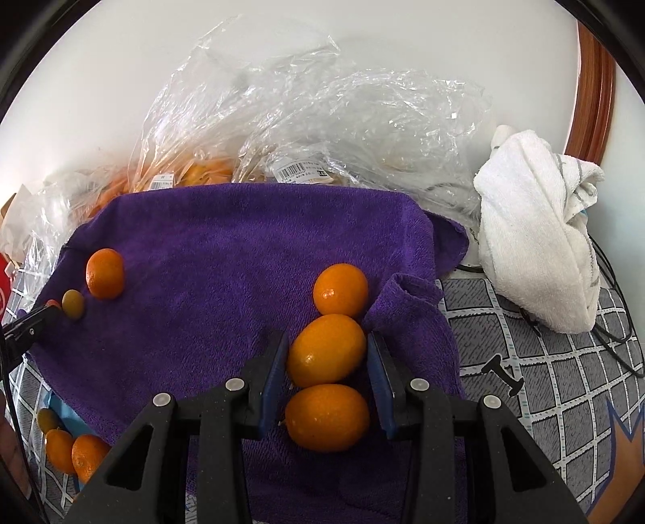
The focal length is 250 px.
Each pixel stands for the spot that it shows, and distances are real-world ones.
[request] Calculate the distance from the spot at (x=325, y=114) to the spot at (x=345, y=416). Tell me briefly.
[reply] Roughly 26.5 cm in a straight line.
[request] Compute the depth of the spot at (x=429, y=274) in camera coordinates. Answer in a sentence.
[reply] I'd estimate 12.4 cm.
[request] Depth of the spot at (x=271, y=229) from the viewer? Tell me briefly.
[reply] 20.0 cm, roughly.
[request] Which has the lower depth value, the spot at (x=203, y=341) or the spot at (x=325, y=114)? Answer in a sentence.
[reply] The spot at (x=203, y=341) is closer to the camera.
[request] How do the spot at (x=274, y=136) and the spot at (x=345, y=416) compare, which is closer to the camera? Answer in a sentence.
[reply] The spot at (x=345, y=416) is closer.
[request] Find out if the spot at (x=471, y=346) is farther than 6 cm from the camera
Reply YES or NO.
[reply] YES
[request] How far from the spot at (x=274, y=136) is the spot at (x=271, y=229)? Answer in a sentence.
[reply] It's about 11.9 cm.
